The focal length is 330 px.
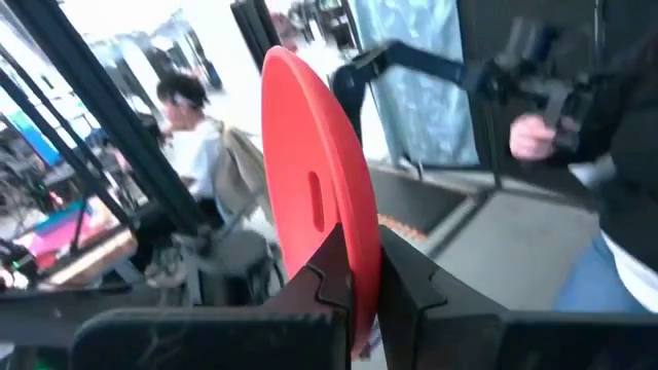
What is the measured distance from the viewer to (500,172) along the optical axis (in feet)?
7.391

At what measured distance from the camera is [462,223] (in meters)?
2.038

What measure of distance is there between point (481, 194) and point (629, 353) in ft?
7.812

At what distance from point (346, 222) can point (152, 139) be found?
1.305ft

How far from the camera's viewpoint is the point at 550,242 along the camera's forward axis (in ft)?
5.513

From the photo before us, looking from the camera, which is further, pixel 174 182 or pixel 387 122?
pixel 387 122

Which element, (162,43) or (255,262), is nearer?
(255,262)

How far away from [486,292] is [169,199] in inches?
61.44

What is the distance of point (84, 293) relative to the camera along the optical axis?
0.349m

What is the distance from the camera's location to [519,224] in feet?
6.105

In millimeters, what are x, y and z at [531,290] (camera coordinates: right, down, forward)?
(905, 463, 1493)

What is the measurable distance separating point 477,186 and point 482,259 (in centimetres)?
72.6

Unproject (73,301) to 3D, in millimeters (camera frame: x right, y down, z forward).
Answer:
(-263, 116, 336)

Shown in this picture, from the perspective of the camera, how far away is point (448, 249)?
1.888 meters

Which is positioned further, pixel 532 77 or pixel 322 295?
pixel 532 77

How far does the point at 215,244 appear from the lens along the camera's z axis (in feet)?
1.123

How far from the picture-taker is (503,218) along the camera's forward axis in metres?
1.947
